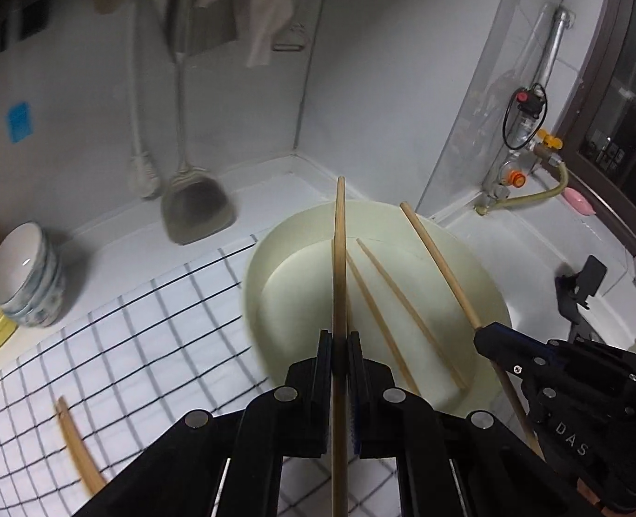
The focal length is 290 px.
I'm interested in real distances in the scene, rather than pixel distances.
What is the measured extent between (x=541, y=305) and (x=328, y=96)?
0.52 metres

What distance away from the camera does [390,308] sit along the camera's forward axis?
31.9 centimetres

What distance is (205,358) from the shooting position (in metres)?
0.27

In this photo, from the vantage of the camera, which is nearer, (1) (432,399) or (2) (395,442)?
(2) (395,442)

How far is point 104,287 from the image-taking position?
299 millimetres

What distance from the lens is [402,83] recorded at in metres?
0.30

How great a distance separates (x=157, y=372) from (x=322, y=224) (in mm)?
260

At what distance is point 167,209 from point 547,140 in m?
0.63

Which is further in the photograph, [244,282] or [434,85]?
[434,85]

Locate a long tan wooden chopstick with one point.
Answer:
(339,255)

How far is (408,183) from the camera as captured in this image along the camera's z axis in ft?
1.19

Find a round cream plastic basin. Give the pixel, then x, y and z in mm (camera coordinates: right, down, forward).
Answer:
[264,255], at (-56, -4, 292)

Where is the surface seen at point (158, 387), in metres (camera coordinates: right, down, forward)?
(-0.164, 0.128, 0.234)

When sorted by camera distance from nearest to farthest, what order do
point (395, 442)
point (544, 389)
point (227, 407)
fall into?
point (395, 442), point (544, 389), point (227, 407)

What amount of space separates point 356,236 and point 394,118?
6.68 inches

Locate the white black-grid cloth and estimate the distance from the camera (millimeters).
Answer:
(129, 329), 262 millimeters

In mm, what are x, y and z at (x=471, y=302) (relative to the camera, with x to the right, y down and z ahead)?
(196, 56, 326)

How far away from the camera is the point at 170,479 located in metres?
0.04

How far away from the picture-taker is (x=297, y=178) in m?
0.52

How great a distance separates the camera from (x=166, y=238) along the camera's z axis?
371 millimetres
